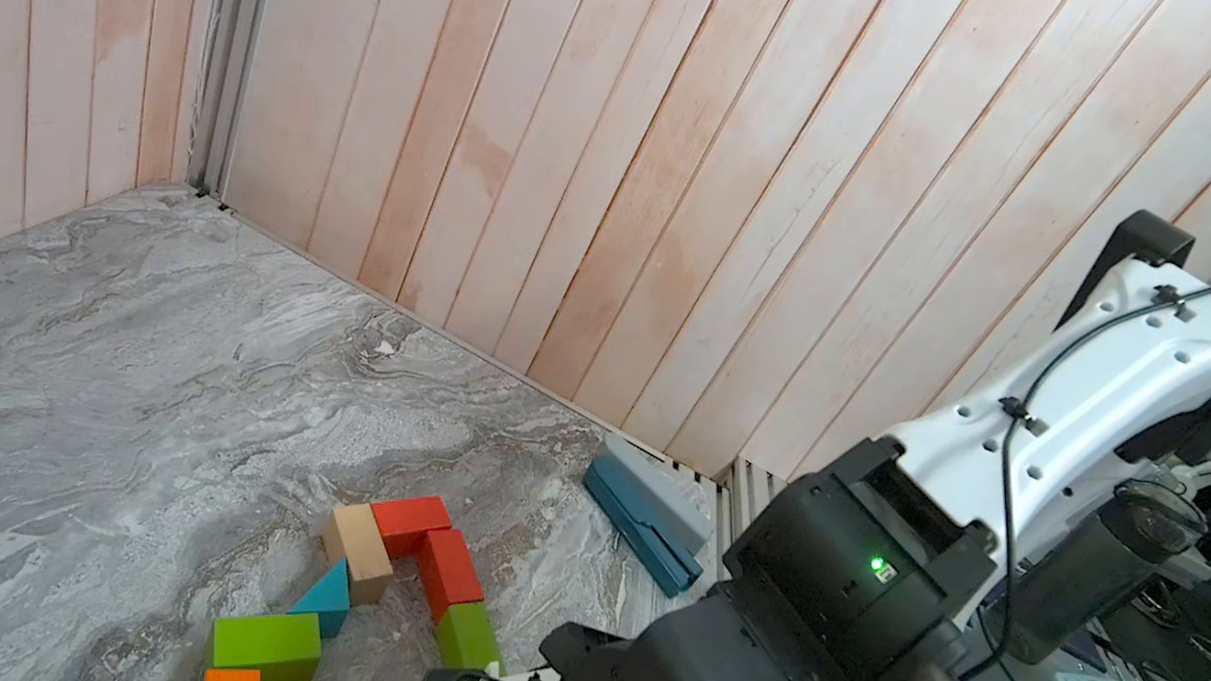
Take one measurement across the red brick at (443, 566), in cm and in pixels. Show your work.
Physical size ≈ 5.3 cm
Edge pixels: (431, 531), (457, 602)
Size in the image = √((457 − 431)² + (602 − 531)²) = 76 px
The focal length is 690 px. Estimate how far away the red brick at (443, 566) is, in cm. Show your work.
Depth = focal length × physical size ÷ size in the image = 690 × 5.3 ÷ 76 = 48.1 cm
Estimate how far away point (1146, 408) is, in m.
0.32
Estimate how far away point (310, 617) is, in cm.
43.0
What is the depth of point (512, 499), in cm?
63.2
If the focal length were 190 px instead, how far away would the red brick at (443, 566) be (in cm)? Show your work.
Depth = focal length × physical size ÷ size in the image = 190 × 5.3 ÷ 76 = 13.2 cm
